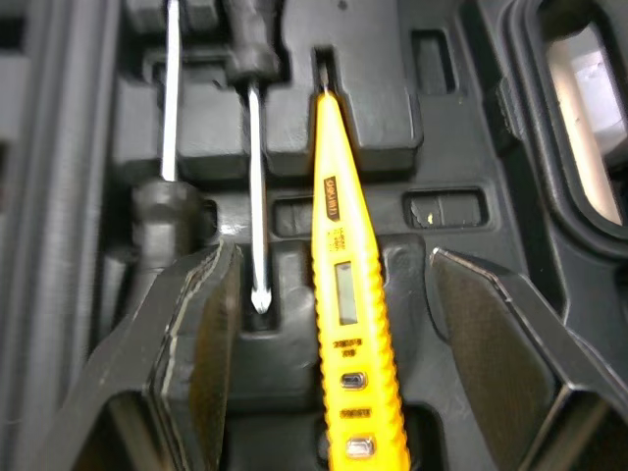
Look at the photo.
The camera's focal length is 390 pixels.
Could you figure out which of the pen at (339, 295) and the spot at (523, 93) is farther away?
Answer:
The spot at (523, 93)
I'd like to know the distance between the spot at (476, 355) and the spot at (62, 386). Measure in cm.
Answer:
Approximately 9.9cm
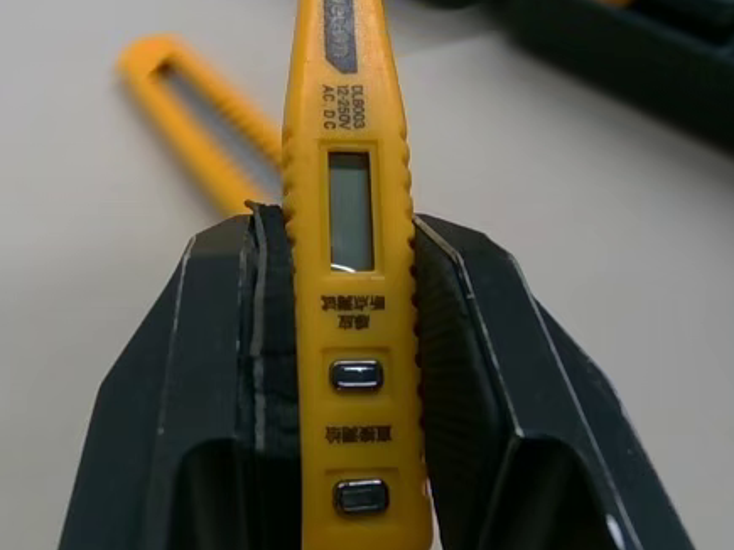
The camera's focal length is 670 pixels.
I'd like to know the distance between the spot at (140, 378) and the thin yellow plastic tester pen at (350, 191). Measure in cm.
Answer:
Approximately 3.6cm
